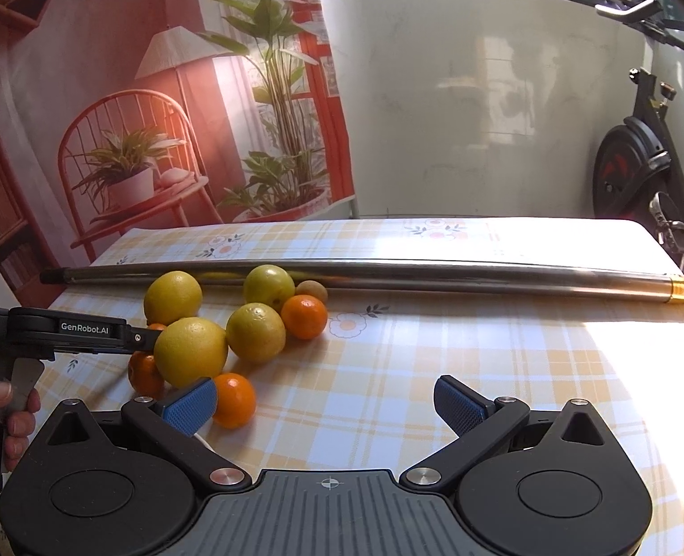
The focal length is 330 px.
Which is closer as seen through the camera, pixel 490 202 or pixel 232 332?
pixel 232 332

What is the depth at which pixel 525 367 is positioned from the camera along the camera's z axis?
0.694 ft

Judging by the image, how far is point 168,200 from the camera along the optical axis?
0.861m

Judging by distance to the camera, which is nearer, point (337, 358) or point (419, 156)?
point (337, 358)

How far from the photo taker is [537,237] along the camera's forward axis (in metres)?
0.345

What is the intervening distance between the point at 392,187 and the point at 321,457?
51.00 inches

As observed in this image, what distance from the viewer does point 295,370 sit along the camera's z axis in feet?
0.814

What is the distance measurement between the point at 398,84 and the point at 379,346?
1.175 m

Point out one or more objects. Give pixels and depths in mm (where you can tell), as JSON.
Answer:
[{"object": "exercise bike", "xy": [632, 166]}, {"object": "tangerine", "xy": [234, 399], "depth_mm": 201}]

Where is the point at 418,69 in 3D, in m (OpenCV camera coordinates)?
(0.294, -0.785, 1.051)

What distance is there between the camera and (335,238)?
0.402 m

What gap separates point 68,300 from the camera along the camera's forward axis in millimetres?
404

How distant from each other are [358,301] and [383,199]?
117.0cm

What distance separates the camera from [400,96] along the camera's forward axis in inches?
44.51

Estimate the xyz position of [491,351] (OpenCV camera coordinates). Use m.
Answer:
(0.114, 0.054, 0.231)

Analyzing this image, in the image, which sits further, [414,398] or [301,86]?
[301,86]

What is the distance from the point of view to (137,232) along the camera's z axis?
573 mm

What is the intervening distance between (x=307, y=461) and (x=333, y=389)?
0.058m
